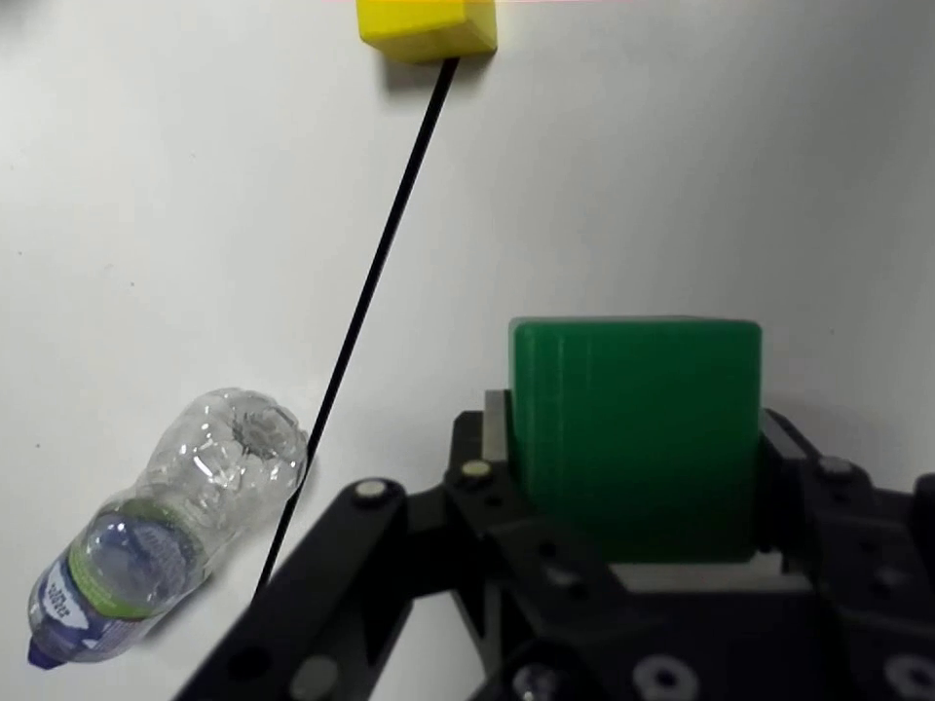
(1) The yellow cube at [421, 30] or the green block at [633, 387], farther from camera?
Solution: the yellow cube
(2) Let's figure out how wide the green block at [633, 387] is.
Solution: It's about 0.050 metres across.
